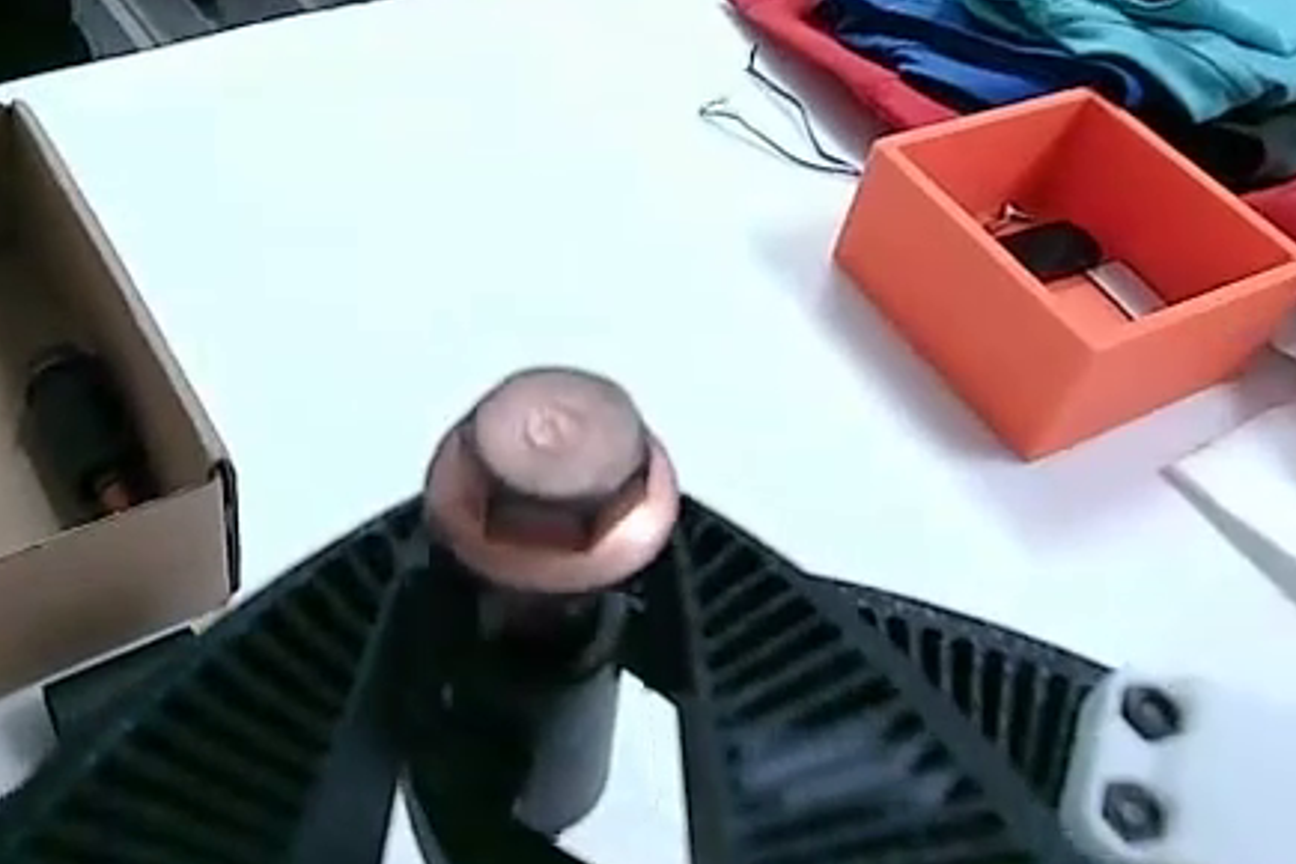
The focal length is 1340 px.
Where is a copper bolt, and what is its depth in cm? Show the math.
Location: (552, 493)
Opposite edges: (480, 404), (628, 576)
Span in the image = √((628 − 480)² + (576 − 404)²) = 227 px
True span ≈ 2.1 cm
Depth = focal length × true span ÷ span in the image = 1340 × 2.1 ÷ 227 = 12.4 cm
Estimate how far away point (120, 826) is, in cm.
8.9
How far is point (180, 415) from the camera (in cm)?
31.5
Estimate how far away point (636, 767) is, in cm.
31.5
